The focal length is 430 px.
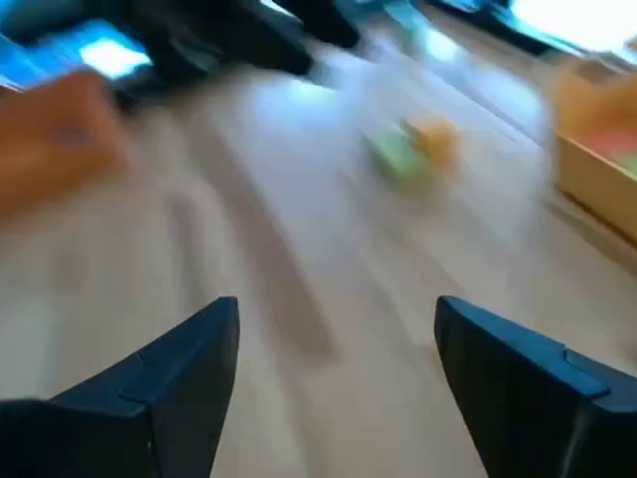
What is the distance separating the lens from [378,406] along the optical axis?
0.237 metres

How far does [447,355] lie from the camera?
0.324 ft

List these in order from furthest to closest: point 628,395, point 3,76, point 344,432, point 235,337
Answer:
point 3,76
point 344,432
point 235,337
point 628,395

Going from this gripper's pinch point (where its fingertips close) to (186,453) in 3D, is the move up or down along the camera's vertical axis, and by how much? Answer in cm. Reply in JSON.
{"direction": "down", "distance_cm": 1.7}

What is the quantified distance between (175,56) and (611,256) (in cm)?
51.0

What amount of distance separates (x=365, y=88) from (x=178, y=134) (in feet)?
0.701

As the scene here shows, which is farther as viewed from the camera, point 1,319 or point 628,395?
point 1,319

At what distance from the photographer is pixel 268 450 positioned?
230 mm

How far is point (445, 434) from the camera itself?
0.726 feet

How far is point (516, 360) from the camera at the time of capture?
0.073 metres

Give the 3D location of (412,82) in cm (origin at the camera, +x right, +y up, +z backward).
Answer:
(9.9, 16.6, -46.3)

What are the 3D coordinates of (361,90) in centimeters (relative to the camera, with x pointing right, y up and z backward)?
(4.6, 16.1, -47.1)

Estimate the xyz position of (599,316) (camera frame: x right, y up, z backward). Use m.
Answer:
(0.160, -0.044, -0.251)

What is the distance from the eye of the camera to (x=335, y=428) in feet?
0.762

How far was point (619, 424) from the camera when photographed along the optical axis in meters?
0.053

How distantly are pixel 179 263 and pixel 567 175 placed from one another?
0.293 meters

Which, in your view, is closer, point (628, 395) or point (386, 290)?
point (628, 395)

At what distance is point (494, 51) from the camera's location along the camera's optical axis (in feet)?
1.571

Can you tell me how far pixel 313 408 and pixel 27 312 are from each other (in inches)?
9.72

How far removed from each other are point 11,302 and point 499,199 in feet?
1.297

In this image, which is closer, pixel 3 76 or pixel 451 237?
pixel 451 237

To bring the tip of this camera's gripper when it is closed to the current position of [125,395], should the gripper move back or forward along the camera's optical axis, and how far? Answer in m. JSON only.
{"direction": "back", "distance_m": 0.050}

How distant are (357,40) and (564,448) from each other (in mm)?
284

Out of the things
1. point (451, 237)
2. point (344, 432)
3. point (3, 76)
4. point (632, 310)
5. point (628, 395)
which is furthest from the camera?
point (3, 76)

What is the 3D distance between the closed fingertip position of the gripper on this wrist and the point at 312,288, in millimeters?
191

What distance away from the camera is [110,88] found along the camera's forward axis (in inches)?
21.52

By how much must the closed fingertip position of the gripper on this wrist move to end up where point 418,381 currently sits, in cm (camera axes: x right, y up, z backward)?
(4.9, -6.1, -13.3)
